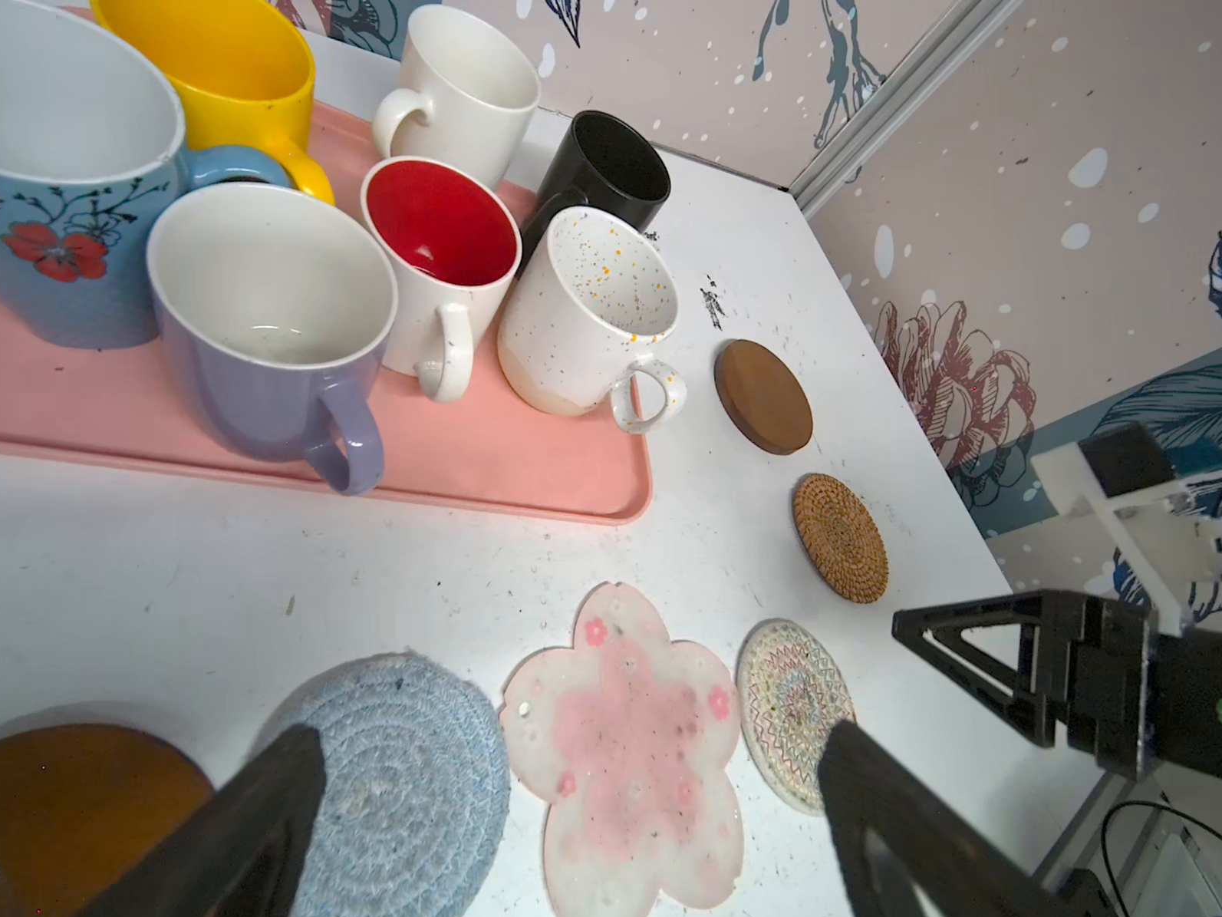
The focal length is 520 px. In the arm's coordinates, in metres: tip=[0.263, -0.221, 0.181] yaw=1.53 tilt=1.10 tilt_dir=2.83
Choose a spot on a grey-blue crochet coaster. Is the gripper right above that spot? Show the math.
Grey-blue crochet coaster: at (415, 803)
Spot straight below the gripper: (381, 779)
Gap right in the picture: about 0.016 m
Gap up in the picture: about -0.008 m
Picture right, in the arm's axes = (cos(yaw), sin(yaw)) = (cos(1.53), sin(1.53)) = (0.041, 0.999)
Picture up, in the arm's axes = (-sin(yaw), cos(yaw)) = (-0.999, 0.041)
Move = gap right * picture right + gap up * picture up = 0.016 * (0.041, 0.999) + (-0.008) * (-0.999, 0.041) = (0.009, 0.016) m
New position = tip + move = (0.263, -0.221) + (0.009, 0.016) = (0.272, -0.205) m
Distance to move = sqrt(0.009^2 + 0.016^2) = 0.018 m
Lined up (within 0.02 m)? 0.018 < 0.02, so yes
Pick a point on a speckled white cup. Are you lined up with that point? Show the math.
Speckled white cup: at (589, 251)
Spot straight below the gripper: (381, 779)
Gap right in the picture: about 0.066 m
Gap up in the picture: about 0.267 m
Picture right, in the arm's axes = (cos(yaw), sin(yaw)) = (cos(1.53), sin(1.53)) = (0.041, 0.999)
Picture up, in the arm's axes = (-sin(yaw), cos(yaw)) = (-0.999, 0.041)
Move = gap right * picture right + gap up * picture up = 0.066 * (0.041, 0.999) + 0.267 * (-0.999, 0.041) = (-0.264, 0.077) m
New position = tip + move = (0.263, -0.221) + (-0.264, 0.077) = (-0.001, -0.144) m
Distance to move = sqrt((-0.264)^2 + 0.077^2) = 0.275 m
Lined up (within 0.02 m)? 0.275 >= 0.02, so no
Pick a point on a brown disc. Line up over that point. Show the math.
Brown disc: at (834, 522)
Spot straight below the gripper: (381, 779)
Gap right in the picture: about 0.347 m
Gap up in the picture: about 0.178 m
Picture right, in the arm's axes = (cos(yaw), sin(yaw)) = (cos(1.53), sin(1.53)) = (0.041, 0.999)
Picture up, in the arm's axes = (-sin(yaw), cos(yaw)) = (-0.999, 0.041)
Move = gap right * picture right + gap up * picture up = 0.347 * (0.041, 0.999) + 0.178 * (-0.999, 0.041) = (-0.164, 0.354) m
New position = tip + move = (0.263, -0.221) + (-0.164, 0.354) = (0.099, 0.133) m
Distance to move = sqrt((-0.164)^2 + 0.354^2) = 0.390 m
Lined up before moving (within 0.02 m)? 0.390 >= 0.02, so no
